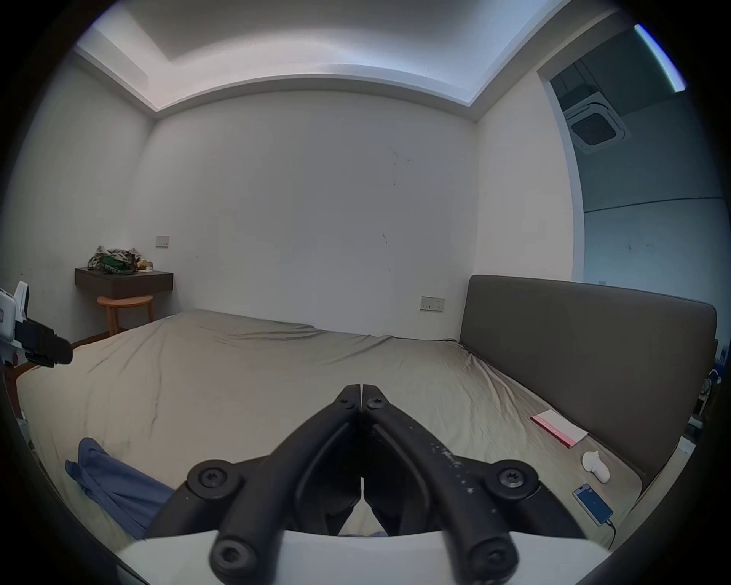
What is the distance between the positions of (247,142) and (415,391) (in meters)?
1.899

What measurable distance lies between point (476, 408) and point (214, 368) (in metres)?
0.962

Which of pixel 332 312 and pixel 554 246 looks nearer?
pixel 554 246

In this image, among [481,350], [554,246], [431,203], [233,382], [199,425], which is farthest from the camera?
[431,203]

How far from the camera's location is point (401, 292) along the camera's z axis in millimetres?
1426

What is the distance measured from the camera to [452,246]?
1421mm

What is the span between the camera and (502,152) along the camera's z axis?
42.06 inches

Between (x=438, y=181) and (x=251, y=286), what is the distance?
150.0 centimetres

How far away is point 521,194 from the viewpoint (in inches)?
37.41

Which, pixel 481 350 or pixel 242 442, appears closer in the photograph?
pixel 242 442

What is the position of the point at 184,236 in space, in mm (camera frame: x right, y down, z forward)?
(-1389, -432, 1234)

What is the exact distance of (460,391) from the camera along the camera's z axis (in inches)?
30.05

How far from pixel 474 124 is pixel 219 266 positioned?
232.6 centimetres

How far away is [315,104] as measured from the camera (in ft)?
3.978

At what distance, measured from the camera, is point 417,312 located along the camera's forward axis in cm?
145.1

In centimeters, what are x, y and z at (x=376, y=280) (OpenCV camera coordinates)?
(7.0, -8.3, 140.3)

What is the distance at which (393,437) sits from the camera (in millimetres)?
65

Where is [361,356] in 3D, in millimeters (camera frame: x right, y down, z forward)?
(-24, 315, 1042)

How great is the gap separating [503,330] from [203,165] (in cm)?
234.1

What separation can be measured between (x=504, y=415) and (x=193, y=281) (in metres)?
1.973

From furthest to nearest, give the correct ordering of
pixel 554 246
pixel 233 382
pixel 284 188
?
pixel 284 188 → pixel 554 246 → pixel 233 382

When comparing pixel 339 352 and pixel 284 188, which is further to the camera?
pixel 284 188

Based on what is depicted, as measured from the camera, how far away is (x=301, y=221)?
1317mm
